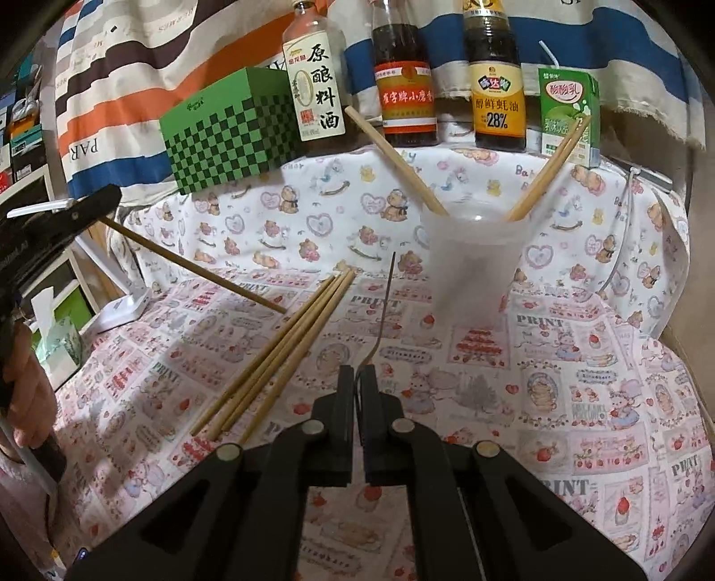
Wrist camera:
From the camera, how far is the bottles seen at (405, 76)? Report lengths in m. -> 0.208 m or so.
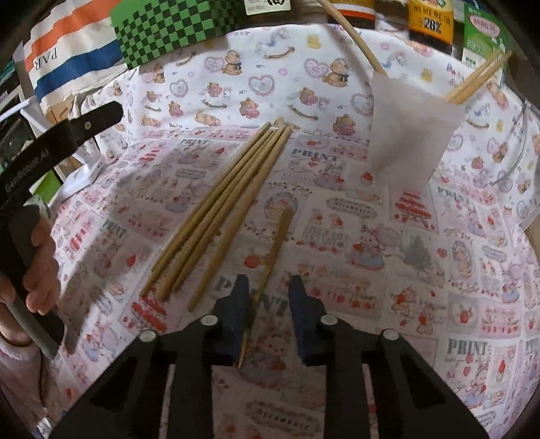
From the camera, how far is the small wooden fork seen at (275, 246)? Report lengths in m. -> 0.152 m or so.
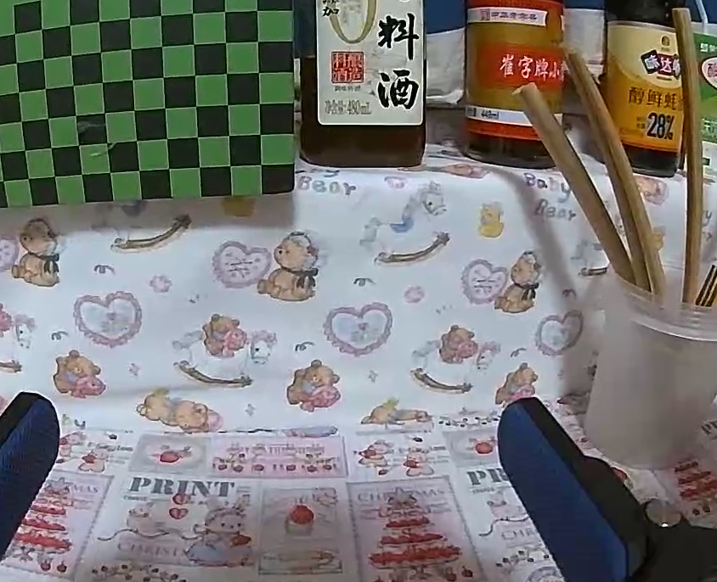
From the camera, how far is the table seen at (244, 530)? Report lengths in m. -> 0.220 m or so.
